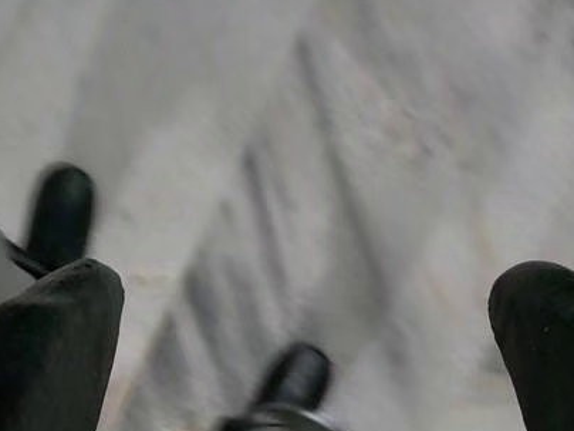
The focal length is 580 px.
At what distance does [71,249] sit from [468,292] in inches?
17.04

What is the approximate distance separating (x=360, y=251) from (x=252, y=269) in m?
0.120

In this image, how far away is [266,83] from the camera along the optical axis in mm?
633

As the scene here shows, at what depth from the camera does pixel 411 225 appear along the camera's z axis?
622 mm

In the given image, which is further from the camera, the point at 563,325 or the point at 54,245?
the point at 54,245

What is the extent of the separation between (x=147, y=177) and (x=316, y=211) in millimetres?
191

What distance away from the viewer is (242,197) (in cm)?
62.8

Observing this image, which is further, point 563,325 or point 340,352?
point 340,352

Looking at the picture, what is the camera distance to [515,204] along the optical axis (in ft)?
2.028

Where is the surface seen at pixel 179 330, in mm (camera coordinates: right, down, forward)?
(-120, 129, 625)

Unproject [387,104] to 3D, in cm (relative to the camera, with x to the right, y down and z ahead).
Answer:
(10.8, -11.9, 62.9)

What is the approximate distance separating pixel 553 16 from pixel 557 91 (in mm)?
80

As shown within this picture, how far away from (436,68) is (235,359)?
0.384 m

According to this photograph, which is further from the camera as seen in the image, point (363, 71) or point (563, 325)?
point (363, 71)

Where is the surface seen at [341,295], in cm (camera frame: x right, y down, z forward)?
(5.9, 8.7, 62.1)

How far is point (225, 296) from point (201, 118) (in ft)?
0.648

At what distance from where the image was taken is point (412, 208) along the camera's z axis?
0.623m

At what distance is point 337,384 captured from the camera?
0.617 meters

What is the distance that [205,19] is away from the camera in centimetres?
63.5

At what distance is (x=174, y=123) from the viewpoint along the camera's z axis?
0.632 meters

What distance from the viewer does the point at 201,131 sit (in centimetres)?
63.1
